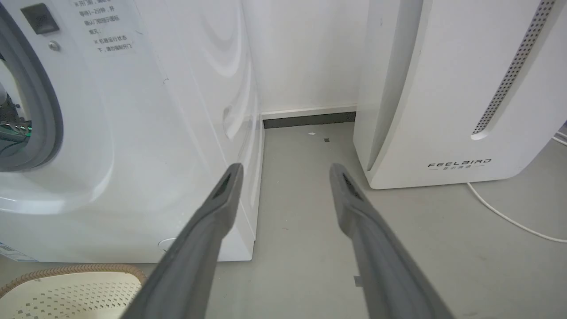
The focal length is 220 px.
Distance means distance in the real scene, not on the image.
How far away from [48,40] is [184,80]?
12.0cm

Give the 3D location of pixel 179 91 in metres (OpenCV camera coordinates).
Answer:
(-0.100, -0.064, 0.211)

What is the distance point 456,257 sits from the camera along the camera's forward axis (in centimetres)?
45.1

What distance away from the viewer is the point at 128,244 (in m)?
0.408

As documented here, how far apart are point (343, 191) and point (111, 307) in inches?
21.14

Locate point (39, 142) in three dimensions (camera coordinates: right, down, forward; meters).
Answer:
(-0.305, -0.019, 0.259)

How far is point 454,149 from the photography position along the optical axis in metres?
0.467

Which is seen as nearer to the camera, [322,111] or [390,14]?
[390,14]

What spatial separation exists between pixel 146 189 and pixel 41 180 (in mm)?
184

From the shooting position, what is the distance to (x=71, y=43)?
0.185 metres

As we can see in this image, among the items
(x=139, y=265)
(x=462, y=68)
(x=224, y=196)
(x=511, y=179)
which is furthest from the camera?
(x=511, y=179)

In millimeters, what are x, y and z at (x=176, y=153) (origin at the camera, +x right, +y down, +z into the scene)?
(-122, -4, 250)

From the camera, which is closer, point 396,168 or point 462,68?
point 462,68

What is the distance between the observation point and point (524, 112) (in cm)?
39.3

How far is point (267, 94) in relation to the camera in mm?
776

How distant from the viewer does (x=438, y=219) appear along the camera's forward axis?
517mm

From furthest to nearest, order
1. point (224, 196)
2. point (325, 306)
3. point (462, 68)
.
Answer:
point (325, 306)
point (462, 68)
point (224, 196)

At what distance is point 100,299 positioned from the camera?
1.254 ft

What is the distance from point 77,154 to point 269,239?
0.397m

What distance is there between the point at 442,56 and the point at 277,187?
1.559 ft

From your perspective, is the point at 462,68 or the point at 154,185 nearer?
the point at 154,185

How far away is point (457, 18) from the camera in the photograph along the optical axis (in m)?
0.291

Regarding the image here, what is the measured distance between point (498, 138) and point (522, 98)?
4.02 inches
